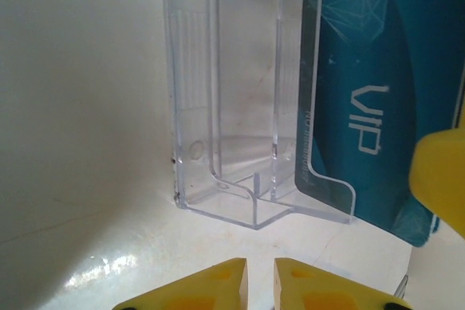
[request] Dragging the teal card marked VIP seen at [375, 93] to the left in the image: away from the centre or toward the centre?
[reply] toward the centre
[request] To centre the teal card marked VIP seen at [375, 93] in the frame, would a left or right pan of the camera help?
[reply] right
